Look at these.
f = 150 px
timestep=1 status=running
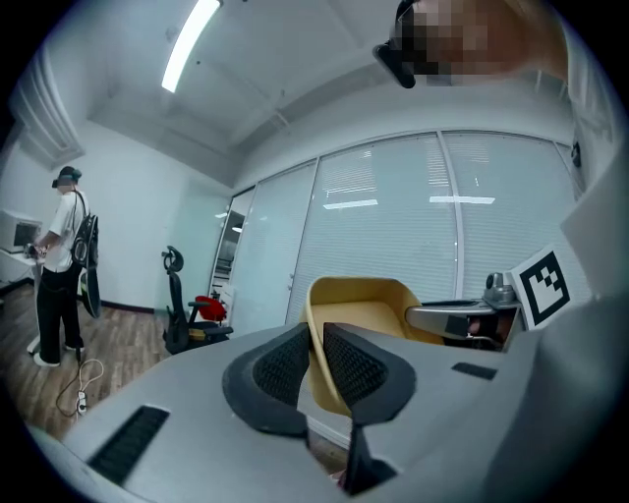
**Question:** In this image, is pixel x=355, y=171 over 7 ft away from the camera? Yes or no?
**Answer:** No

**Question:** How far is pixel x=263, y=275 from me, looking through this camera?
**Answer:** Along the camera's viewing axis, pixel x=263, y=275 is 4.6 ft out.

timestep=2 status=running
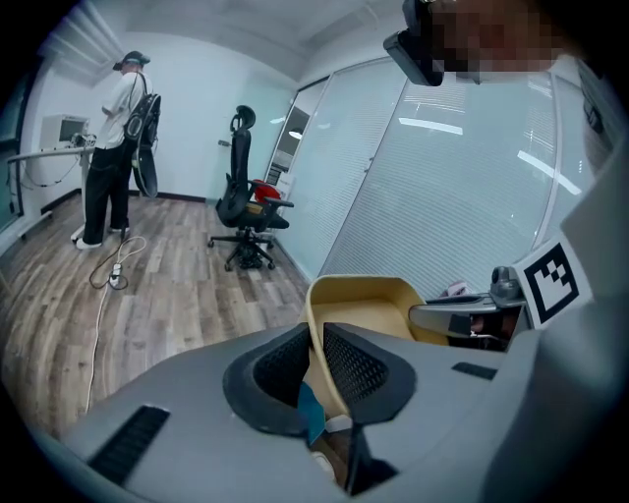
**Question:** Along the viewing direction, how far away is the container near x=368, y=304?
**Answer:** The range from the camera to the container near x=368, y=304 is 0.5 ft.

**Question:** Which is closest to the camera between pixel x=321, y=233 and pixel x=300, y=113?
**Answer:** The nearer to the camera, of pixel x=321, y=233 and pixel x=300, y=113, is pixel x=321, y=233.

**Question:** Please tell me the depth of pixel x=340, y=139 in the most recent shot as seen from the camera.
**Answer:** The estimated depth of pixel x=340, y=139 in the most recent shot from the camera is 3.8 ft.

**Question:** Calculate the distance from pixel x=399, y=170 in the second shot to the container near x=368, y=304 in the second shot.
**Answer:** The straight-line distance between pixel x=399, y=170 in the second shot and the container near x=368, y=304 in the second shot is 3.2 ft.

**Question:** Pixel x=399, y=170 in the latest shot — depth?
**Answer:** Looking through the camera, pixel x=399, y=170 in the latest shot is about 2.6 ft away.

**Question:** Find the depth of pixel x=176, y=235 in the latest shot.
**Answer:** Pixel x=176, y=235 in the latest shot appears at a camera distance of 3.8 ft.

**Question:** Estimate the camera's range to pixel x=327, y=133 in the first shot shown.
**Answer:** The depth of pixel x=327, y=133 in the first shot shown is 4.6 ft.

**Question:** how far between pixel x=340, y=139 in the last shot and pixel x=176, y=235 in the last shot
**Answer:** Going straight from pixel x=340, y=139 in the last shot to pixel x=176, y=235 in the last shot covers 6.0 ft.

